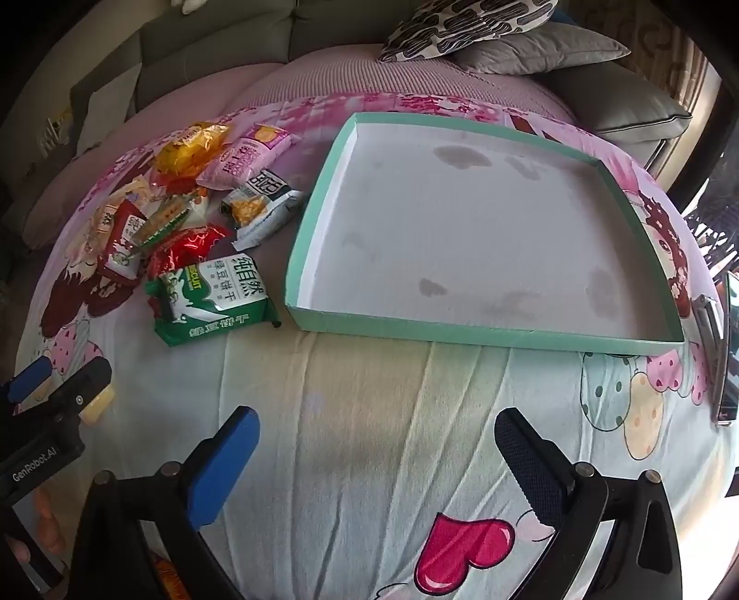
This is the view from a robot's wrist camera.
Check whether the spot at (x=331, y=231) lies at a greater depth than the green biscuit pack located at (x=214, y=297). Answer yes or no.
Yes

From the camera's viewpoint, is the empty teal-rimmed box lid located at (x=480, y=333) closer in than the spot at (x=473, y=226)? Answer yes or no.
Yes

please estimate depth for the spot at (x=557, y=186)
I'd say 22.4cm.

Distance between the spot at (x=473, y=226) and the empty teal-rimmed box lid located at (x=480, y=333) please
Around 9.9cm, point to point.

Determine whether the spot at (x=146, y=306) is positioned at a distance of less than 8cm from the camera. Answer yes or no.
No

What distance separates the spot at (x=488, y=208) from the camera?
20.7cm from the camera.

